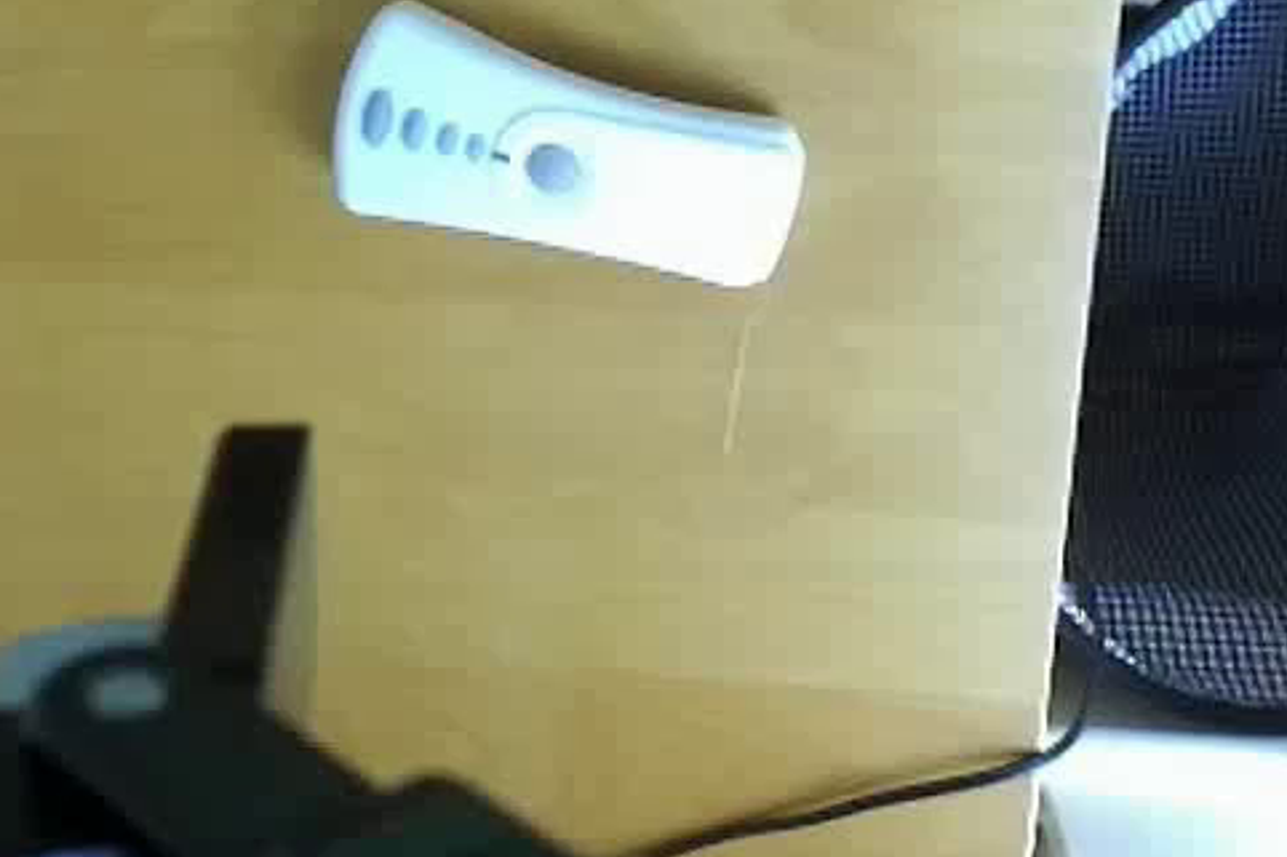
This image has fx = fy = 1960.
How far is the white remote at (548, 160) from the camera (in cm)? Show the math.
Real size: about 13.0 cm
Edge pixels: (343, 94), (785, 237)
Size in the image = sqrt((785 - 343)^2 + (237 - 94)^2) = 465 px
Distance = focal length * real size / size in the image = 1960 * 13.0 / 465 = 54.8 cm
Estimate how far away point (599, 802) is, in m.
0.66
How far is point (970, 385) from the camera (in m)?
0.58
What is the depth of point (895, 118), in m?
0.56
